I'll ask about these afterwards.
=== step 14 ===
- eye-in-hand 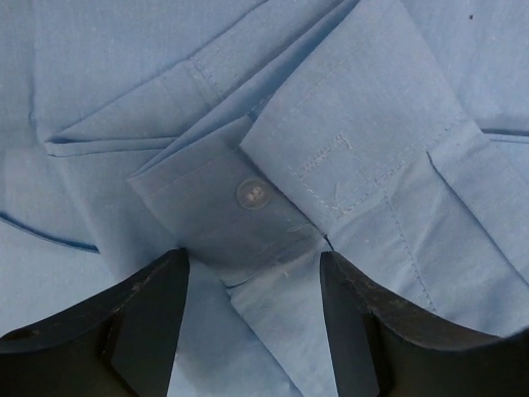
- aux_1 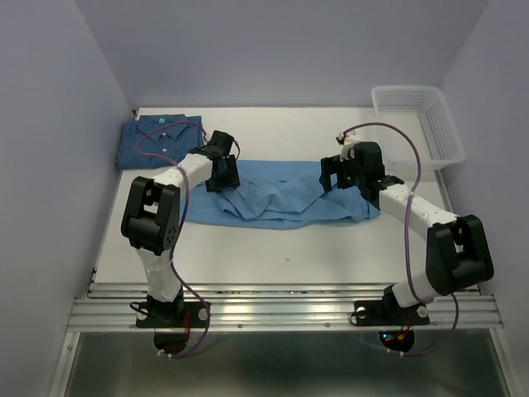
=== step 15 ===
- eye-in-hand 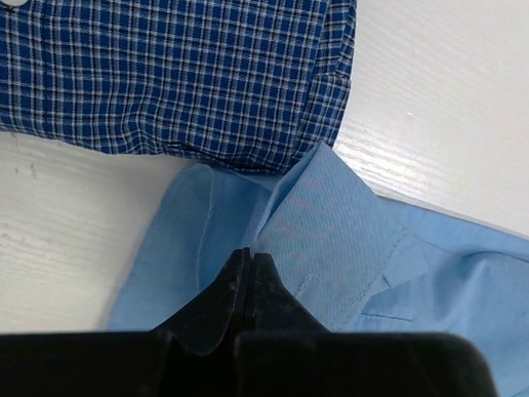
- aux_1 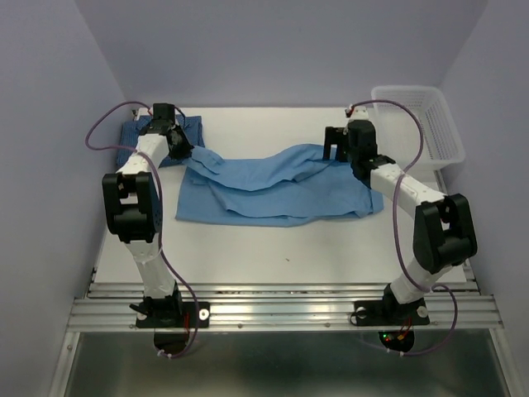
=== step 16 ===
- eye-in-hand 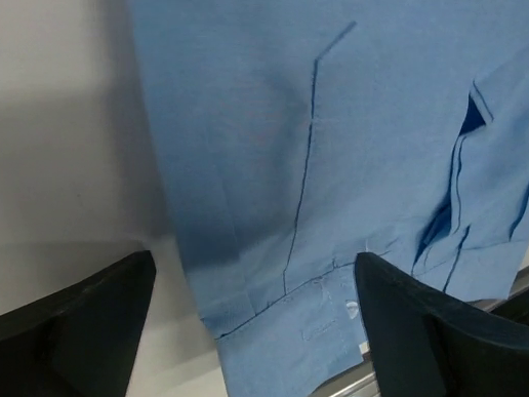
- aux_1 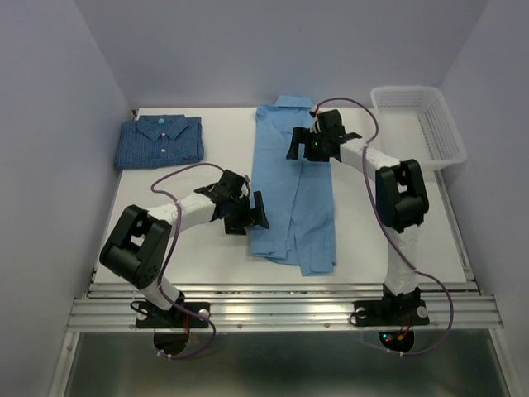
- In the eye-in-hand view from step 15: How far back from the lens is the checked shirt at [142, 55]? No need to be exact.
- 169 mm
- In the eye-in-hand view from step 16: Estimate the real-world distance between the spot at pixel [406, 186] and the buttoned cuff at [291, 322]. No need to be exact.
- 91 mm
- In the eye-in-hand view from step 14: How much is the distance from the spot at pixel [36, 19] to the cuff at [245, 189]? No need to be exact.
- 88 mm
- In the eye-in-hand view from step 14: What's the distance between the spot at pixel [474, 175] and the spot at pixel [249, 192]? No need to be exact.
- 88 mm
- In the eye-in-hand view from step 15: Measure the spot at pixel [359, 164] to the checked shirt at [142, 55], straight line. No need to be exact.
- 132 mm
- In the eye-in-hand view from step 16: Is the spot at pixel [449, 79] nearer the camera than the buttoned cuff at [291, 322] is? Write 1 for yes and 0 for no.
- 1
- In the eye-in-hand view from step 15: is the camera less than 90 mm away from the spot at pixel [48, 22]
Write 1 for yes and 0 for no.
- 0
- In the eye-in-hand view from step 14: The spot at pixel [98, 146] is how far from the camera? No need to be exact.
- 140 mm
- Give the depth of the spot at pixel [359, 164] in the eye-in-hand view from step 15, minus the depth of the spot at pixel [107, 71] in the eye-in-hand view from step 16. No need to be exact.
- 128 mm
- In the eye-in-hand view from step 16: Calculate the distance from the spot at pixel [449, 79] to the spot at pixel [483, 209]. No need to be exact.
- 108 mm
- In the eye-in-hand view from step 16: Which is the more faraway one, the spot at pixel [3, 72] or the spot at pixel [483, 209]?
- The spot at pixel [483, 209]
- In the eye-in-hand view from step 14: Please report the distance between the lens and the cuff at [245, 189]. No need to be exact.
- 144 mm
